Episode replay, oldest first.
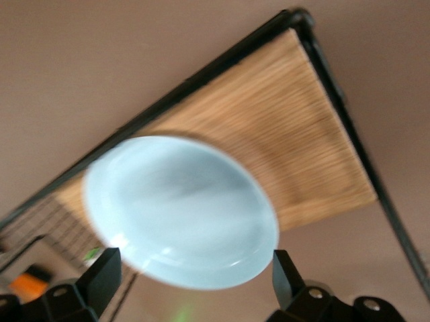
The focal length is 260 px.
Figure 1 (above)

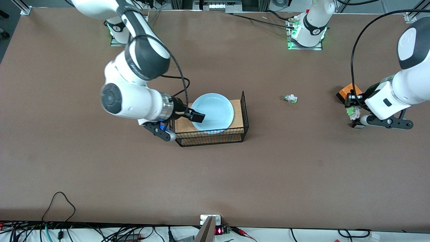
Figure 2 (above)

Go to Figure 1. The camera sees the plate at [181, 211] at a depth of 25.5 centimetres.
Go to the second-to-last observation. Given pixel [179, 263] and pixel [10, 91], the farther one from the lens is pixel [10, 91].
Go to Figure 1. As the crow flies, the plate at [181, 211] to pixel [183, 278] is 8.3 centimetres.
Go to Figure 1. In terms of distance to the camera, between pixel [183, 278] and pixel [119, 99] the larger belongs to pixel [119, 99].
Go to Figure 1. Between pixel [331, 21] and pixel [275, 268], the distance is 27.3 centimetres.
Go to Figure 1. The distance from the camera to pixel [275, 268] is 13.9 centimetres.
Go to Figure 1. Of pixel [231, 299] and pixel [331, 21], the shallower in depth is pixel [331, 21].
